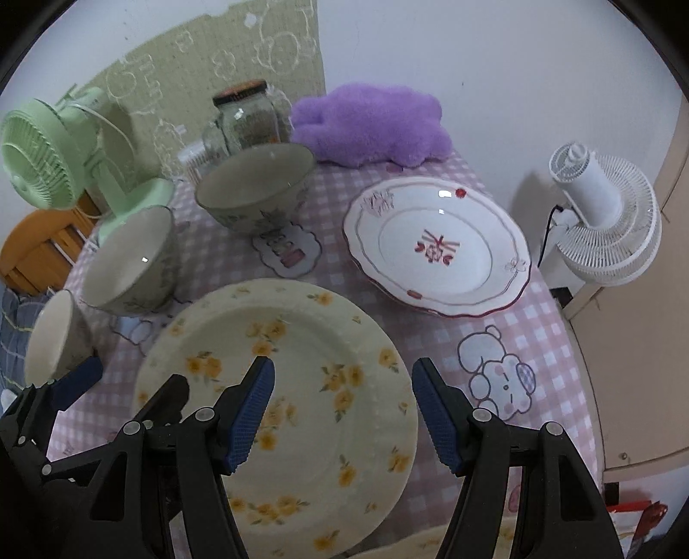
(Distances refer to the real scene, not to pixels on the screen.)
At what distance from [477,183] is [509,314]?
20.5cm

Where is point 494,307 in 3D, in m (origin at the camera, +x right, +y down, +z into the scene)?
(0.112, 0.009, 0.173)

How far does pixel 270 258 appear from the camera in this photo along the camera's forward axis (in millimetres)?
254

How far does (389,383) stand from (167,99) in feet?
1.64

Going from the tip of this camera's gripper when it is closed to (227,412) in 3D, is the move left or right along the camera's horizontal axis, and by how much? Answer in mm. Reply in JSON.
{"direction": "left", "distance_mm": 37}

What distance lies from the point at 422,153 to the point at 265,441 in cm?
36.9

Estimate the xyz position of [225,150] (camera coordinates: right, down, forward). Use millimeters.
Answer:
(-158, -195, 295)

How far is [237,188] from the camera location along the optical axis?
0.27m

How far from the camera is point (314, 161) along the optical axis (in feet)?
0.75

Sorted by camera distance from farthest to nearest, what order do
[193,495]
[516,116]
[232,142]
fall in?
1. [516,116]
2. [232,142]
3. [193,495]

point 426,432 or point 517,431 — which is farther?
point 426,432

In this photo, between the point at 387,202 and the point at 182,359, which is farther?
the point at 387,202

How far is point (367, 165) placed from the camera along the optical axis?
337 millimetres

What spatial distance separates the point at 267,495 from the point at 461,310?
0.609 feet

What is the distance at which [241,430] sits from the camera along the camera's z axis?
68 mm

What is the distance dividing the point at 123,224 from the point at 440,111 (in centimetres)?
44.6

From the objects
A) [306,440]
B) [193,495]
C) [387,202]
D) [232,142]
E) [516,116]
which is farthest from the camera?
[516,116]

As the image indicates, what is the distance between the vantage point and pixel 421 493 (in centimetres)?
13.5

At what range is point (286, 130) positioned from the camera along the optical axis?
32.5 centimetres

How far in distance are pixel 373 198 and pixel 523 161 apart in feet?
1.45

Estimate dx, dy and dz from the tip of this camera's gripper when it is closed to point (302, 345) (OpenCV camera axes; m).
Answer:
(-0.030, 0.000, 0.058)

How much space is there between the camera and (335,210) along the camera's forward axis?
0.944ft

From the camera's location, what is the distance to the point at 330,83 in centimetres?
30.8

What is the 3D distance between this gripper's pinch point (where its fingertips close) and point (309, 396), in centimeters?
6.0

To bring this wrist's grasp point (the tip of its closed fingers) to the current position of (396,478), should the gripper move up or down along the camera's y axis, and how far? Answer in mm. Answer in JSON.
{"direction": "down", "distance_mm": 64}

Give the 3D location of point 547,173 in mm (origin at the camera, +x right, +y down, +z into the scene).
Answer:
(486, -288, 436)

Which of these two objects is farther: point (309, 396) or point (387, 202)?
point (387, 202)
